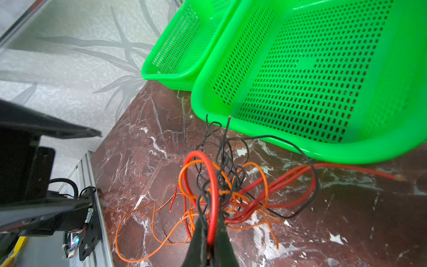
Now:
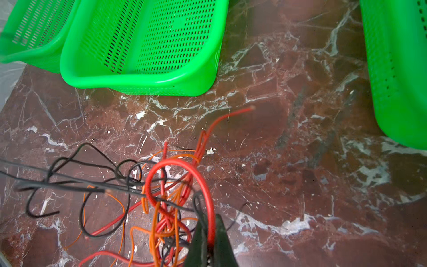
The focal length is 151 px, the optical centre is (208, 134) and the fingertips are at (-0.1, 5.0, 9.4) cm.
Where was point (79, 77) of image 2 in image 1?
[206, 111]
